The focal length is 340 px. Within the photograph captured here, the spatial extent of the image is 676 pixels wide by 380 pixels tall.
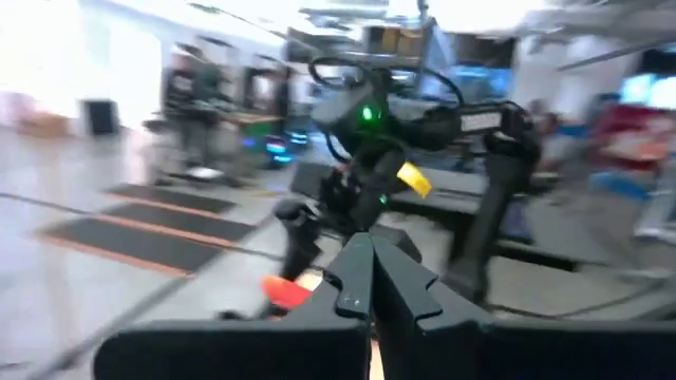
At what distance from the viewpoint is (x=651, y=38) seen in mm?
3910

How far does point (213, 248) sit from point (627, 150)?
15.510 ft

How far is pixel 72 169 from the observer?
424.5 centimetres

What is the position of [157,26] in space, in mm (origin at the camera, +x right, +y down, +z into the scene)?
(-2464, -2243, 4562)

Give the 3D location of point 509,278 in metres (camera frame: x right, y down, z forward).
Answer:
(0.489, 0.246, 0.986)

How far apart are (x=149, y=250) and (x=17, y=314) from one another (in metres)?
0.857

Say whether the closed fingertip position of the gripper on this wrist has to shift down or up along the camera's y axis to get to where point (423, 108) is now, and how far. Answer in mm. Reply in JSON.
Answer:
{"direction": "up", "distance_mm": 116}

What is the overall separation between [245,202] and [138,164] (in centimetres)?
207.0

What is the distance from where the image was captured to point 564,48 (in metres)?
4.202

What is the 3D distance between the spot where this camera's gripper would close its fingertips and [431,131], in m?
0.301

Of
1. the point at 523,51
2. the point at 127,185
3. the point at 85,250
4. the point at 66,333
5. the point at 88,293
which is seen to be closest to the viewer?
the point at 66,333

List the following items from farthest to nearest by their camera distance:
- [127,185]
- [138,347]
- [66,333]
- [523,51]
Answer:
1. [523,51]
2. [127,185]
3. [66,333]
4. [138,347]

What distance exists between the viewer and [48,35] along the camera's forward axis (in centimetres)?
437.6

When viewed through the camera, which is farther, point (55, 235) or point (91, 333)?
point (55, 235)

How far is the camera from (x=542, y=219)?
50.49 inches

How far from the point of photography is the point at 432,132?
38.4 cm

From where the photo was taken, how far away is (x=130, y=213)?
3205 millimetres

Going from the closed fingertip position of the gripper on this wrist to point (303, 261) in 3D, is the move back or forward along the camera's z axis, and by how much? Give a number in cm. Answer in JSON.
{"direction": "forward", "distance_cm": 26.7}

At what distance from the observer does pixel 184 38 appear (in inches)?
182.18

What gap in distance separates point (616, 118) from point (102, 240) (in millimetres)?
5552

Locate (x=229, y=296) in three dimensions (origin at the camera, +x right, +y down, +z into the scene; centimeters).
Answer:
(-70.1, 64.9, 215.2)

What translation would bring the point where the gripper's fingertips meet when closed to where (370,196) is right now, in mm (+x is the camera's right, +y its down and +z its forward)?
(20, -15, 242)

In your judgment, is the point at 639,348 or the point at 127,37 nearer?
the point at 639,348

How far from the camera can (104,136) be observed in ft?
16.767

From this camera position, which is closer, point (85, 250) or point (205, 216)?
point (85, 250)

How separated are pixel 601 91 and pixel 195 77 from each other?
4.973 m

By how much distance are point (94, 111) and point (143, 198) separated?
7.769 ft
